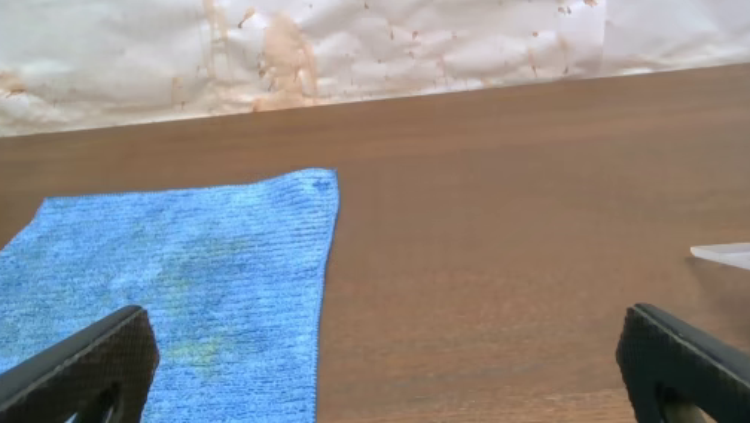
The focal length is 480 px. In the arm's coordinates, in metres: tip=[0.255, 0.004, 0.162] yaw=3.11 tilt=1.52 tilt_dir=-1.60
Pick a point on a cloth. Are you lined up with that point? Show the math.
Cloth: pixel (204, 253)
Going straight down, the gripper lands: below the image
Gap right in the image ≈ -0.166 m
Gap up in the image ≈ 0.217 m
Image right, in the arm's axes = (cos(yaw), sin(yaw)) = (cos(3.11), sin(3.11)) = (-1.000, 0.032)
Image up, in the arm's axes = (-sin(yaw), cos(yaw)) = (-0.032, -1.000)
Move = gap right × image right + gap up × image up = -0.166 × (-1.000, 0.032) + 0.217 × (-0.032, -1.000) = (0.159, -0.222) m
New position = tip + move = (0.255, 0.004) + (0.159, -0.222) = (0.414, -0.218) m
Length of the move = √(0.159² + (-0.222)²) = 0.273 m
Lined up (within 0.02 m)? 0.273 ≥ 0.02, so no
